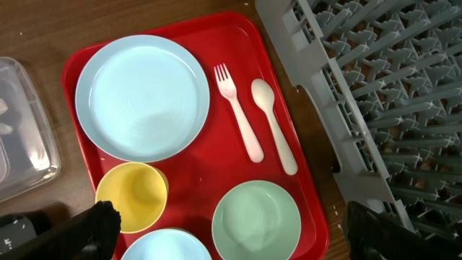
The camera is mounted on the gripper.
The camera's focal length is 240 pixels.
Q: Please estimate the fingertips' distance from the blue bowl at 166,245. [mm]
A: 282 millimetres
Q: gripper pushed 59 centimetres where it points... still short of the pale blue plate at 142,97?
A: no
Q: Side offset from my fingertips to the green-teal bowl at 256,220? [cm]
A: right 3.8 centimetres
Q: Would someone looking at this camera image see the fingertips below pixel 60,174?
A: yes
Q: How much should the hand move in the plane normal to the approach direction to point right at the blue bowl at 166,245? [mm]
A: left 91 millimetres, down 219 millimetres
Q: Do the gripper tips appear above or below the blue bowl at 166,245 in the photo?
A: above
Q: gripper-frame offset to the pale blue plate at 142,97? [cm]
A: left 13.2 centimetres, down 3.7 centimetres, forward 26.2 centimetres
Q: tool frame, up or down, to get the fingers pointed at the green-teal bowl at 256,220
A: down
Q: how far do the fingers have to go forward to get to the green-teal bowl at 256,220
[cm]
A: 18.2 centimetres
